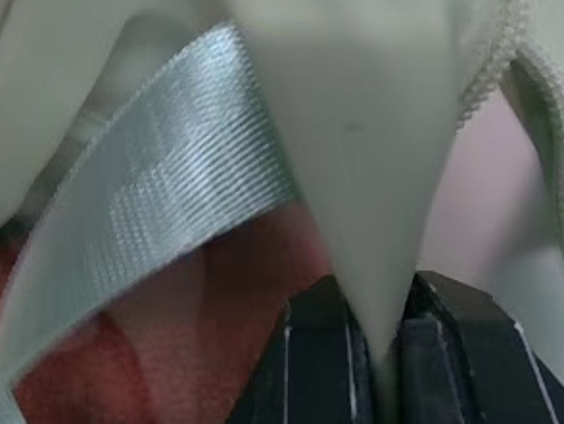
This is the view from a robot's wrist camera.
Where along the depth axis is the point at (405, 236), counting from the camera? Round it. ~8 centimetres
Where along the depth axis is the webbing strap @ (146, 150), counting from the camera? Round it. ~8 centimetres
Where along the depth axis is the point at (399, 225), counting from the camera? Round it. ~8 centimetres
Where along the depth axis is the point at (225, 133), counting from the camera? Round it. ~8 centimetres
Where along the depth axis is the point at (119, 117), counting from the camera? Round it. ~8 centimetres
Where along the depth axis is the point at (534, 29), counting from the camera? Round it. ~10 centimetres
